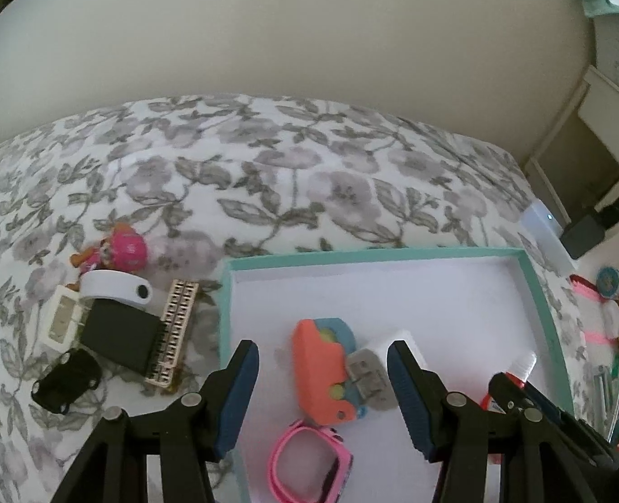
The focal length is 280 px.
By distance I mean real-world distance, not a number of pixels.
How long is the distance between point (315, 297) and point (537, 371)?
0.780ft

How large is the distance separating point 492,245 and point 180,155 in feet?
1.20

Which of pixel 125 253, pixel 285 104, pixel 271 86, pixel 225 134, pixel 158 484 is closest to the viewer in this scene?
pixel 158 484

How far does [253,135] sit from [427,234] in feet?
0.74

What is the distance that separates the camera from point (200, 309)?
19.3cm

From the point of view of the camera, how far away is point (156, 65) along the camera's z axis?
33.3cm

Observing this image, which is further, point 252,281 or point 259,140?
point 259,140

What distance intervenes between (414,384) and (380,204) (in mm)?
213

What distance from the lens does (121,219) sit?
0.743 feet

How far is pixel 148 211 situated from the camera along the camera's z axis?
233 mm

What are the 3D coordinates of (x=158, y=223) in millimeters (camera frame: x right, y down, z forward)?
(-138, -28, 228)

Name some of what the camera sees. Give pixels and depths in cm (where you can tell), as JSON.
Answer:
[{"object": "cream wall", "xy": [277, 33]}, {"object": "teal-rimmed white cardboard tray", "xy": [540, 301], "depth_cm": 20.7}, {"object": "grey floral bedspread", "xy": [277, 182], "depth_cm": 26.4}, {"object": "white cube-shaped plug charger", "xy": [379, 363], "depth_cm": 14.8}]

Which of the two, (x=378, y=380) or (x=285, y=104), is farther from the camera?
(x=285, y=104)

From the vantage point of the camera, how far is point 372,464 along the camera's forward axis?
0.469 ft

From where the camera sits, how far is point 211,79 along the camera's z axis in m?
0.37

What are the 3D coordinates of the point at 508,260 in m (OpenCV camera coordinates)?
(0.212, 0.005, 0.242)

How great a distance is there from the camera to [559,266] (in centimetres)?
26.6

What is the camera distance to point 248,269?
193mm
